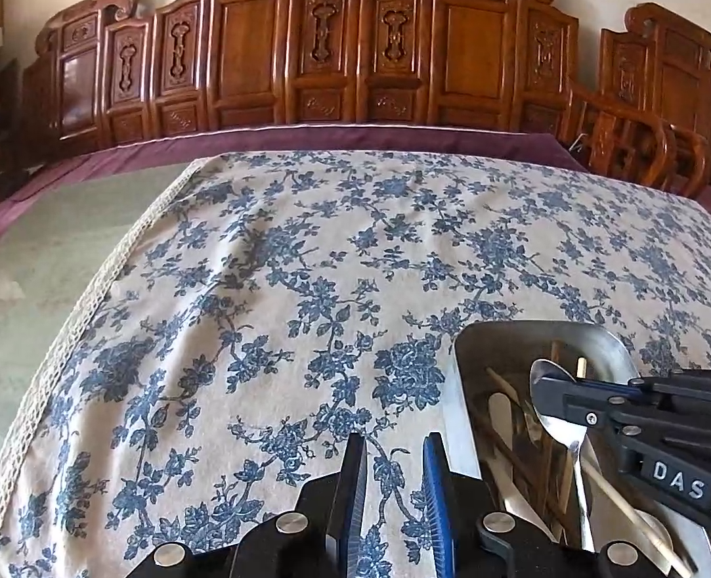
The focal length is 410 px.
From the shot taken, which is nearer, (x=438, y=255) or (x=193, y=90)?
(x=438, y=255)

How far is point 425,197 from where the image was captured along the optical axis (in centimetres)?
50.1

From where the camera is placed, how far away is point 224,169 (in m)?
0.590

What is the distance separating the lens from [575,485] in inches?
7.22

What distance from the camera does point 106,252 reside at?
424 mm

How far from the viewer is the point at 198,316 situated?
31.7 centimetres

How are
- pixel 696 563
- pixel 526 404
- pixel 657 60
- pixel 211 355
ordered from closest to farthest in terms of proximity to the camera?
pixel 696 563 < pixel 526 404 < pixel 211 355 < pixel 657 60

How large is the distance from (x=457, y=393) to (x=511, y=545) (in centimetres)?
14.4

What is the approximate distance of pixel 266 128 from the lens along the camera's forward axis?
1167 mm

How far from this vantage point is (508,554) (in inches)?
2.41

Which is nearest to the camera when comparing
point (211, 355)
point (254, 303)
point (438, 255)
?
point (211, 355)

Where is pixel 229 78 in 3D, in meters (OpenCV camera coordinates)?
(-0.423, -0.700, 1.157)

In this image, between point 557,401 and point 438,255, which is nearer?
point 557,401

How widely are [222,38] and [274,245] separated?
1.110 metres

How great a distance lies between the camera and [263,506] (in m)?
0.202

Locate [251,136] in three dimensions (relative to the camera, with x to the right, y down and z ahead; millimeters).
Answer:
(-310, -455, 1110)

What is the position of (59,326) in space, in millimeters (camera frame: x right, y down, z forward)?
(-301, 24, 327)

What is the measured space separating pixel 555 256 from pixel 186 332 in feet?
1.228

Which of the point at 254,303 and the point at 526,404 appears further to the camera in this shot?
the point at 254,303

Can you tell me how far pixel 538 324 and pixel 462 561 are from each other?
205 millimetres

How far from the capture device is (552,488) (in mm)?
186

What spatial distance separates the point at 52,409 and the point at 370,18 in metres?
1.273

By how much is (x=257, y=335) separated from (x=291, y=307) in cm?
4.0
